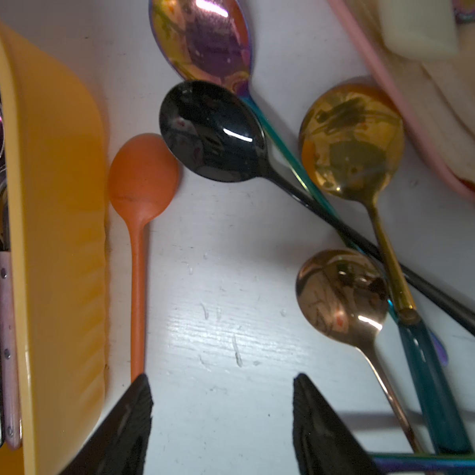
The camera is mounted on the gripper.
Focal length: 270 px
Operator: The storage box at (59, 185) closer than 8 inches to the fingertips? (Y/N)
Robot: Y
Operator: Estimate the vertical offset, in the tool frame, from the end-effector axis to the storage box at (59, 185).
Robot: up 2.2 inches
